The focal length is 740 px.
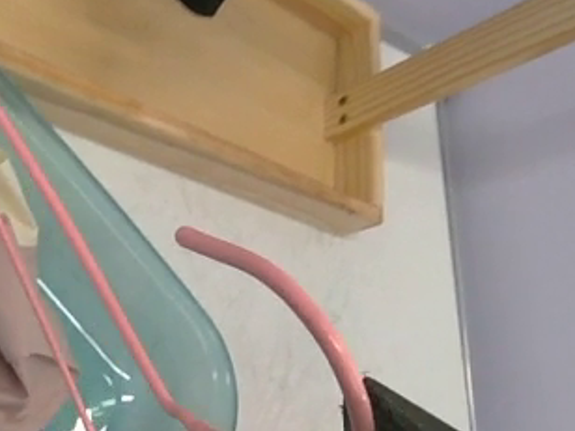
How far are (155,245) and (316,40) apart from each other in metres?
0.33

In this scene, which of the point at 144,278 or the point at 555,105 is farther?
the point at 555,105

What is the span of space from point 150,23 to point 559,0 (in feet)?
1.05

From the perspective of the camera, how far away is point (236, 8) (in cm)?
72.2

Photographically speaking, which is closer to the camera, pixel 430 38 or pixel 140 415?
pixel 140 415

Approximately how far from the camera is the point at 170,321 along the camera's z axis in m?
0.50

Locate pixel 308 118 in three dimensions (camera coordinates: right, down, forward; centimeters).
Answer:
(1.9, -9.5, 76.0)

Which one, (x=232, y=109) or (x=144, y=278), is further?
(x=232, y=109)

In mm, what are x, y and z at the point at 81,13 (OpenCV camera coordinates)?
(-163, -158, 582)

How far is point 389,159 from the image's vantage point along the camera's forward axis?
856mm

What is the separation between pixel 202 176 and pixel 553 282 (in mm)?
469

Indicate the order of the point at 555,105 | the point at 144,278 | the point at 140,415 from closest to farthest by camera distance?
the point at 144,278
the point at 140,415
the point at 555,105

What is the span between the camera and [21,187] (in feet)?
1.52

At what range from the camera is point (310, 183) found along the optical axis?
662mm

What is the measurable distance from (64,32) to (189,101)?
12.5 cm

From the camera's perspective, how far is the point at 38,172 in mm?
446

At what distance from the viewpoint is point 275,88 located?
73.4 cm

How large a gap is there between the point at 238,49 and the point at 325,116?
0.12 meters

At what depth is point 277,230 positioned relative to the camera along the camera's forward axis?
691mm

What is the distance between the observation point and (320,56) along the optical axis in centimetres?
79.8

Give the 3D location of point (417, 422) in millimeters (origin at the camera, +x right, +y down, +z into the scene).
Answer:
(20, 32, 116)

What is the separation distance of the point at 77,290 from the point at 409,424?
1.420 ft

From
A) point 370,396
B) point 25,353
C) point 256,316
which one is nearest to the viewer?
point 370,396
